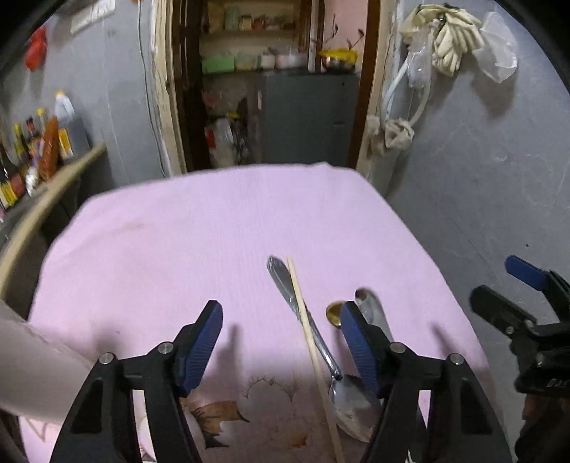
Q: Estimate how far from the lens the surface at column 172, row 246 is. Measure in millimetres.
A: About 190mm.
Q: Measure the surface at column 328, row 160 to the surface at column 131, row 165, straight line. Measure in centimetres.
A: It comes to 97.7cm.
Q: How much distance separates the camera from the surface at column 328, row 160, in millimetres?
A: 1138mm from the camera.
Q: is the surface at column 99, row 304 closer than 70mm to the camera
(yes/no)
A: no
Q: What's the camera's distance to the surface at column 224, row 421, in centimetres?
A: I'd say 9.7cm.
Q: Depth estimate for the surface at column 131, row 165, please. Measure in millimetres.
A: It's 560mm away.
